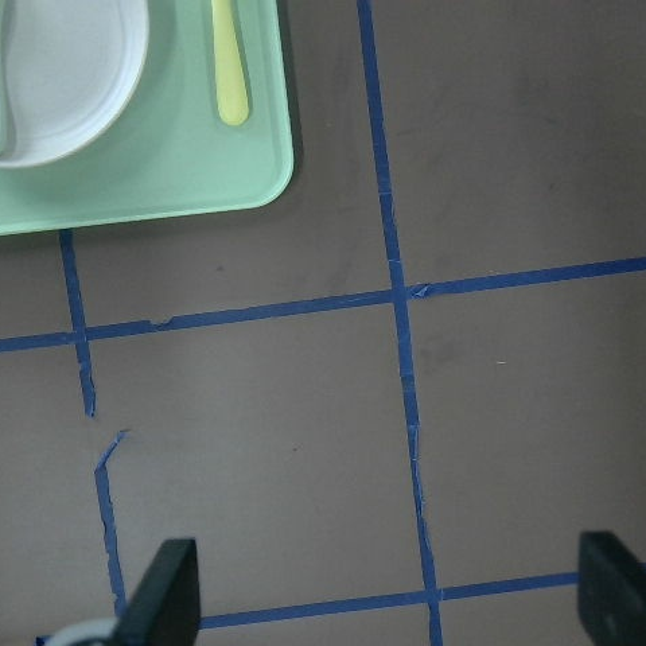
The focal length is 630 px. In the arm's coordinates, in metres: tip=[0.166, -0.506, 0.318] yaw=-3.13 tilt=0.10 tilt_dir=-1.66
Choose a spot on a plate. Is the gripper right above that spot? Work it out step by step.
Plate: at (73, 53)
Going straight down, the gripper lands at: (353, 397)
Gap right in the picture ≈ -0.202 m
Gap up in the picture ≈ 0.261 m
Picture right, in the arm's axes = (cos(yaw), sin(yaw)) = (cos(-3.13), sin(-3.13)) = (-1.000, -0.012)
Picture up, in the arm's axes = (-sin(yaw), cos(yaw)) = (0.012, -1.000)
Move = gap right * picture right + gap up * picture up = -0.202 * (-1.000, -0.012) + 0.261 * (0.012, -1.000) = (0.205, -0.259) m
Target = tip + move = (0.166, -0.506) + (0.205, -0.259) = (0.371, -0.765) m
Distance to move = sqrt(0.205^2 + (-0.259)^2) = 0.330 m
Lined up (within 0.02 m)? 0.330 >= 0.02, so no
